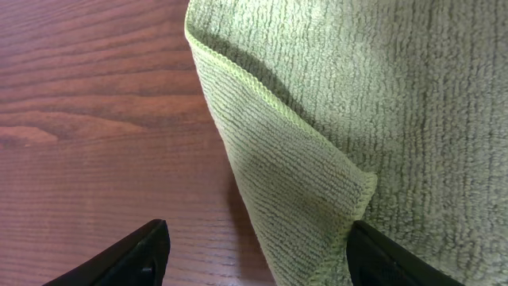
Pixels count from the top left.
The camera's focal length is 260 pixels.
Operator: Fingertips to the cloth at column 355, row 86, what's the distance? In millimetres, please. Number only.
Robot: 80
